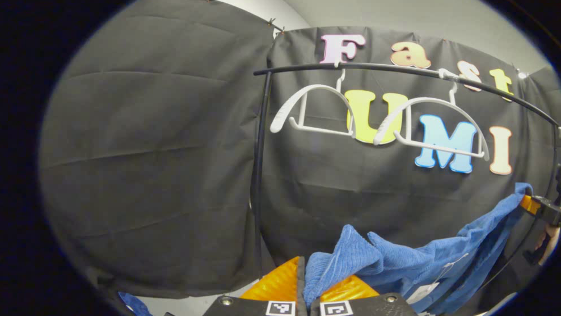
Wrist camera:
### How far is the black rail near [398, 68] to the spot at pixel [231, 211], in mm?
About 989 mm

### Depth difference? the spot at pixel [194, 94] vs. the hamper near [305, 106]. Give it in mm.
I don't see any hamper in this image.

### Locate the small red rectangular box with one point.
This image doesn't seem to have a small red rectangular box in it.

